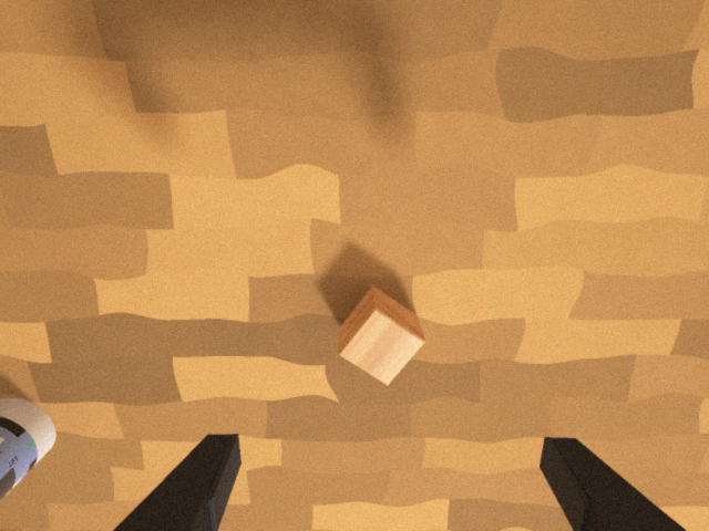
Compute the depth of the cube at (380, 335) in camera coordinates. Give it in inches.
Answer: About 7.6in.
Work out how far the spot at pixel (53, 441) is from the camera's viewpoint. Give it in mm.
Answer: 248mm or so.
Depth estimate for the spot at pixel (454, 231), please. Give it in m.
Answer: Looks like 0.207m.
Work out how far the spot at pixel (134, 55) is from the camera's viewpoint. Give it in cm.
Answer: That's 18.3cm.
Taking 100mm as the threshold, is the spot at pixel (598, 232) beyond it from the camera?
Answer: Yes.
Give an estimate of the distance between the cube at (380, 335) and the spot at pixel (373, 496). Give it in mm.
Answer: Approximately 131mm.
